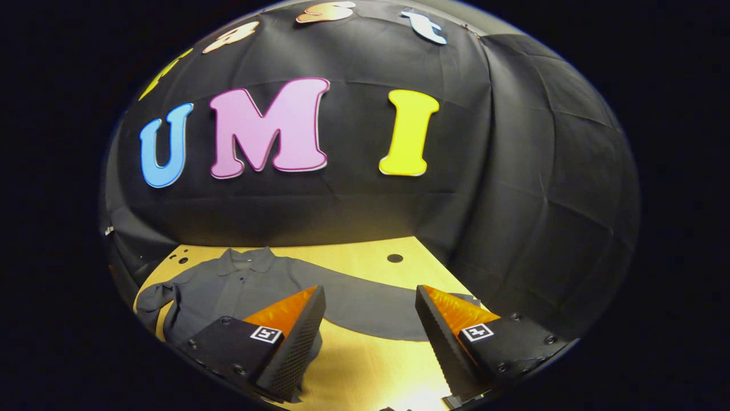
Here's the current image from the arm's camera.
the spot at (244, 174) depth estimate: 18.0 inches
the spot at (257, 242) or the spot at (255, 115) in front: the spot at (255, 115)
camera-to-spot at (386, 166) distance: 22.9 inches
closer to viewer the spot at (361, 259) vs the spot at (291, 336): the spot at (291, 336)
